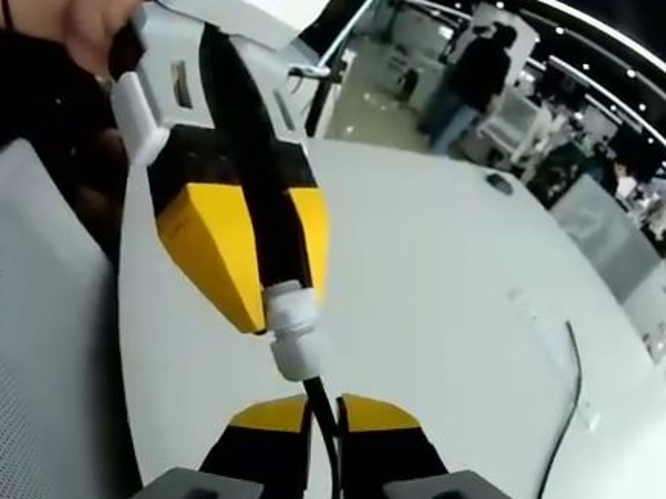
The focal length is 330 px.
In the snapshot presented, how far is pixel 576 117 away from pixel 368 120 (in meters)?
2.394

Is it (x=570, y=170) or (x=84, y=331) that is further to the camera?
(x=570, y=170)

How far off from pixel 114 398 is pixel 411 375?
0.305 metres

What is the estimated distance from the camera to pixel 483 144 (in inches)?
110.14

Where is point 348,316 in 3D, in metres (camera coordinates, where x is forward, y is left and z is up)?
(0.367, -0.018, -0.076)

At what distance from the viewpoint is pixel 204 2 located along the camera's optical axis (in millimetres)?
95

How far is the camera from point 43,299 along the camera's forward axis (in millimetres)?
197

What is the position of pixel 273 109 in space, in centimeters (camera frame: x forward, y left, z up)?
(13.2, 2.6, 6.2)

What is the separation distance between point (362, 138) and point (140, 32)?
2847mm

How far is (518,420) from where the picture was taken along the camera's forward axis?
333 mm

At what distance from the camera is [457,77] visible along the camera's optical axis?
9.212 ft

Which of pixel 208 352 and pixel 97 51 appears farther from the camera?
pixel 208 352

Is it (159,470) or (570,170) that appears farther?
(570,170)

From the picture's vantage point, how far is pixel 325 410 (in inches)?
4.13

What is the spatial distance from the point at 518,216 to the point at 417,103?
11.431 feet

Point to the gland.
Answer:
(296, 326)

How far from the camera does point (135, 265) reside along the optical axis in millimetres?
305

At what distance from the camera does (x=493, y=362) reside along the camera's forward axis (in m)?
0.393
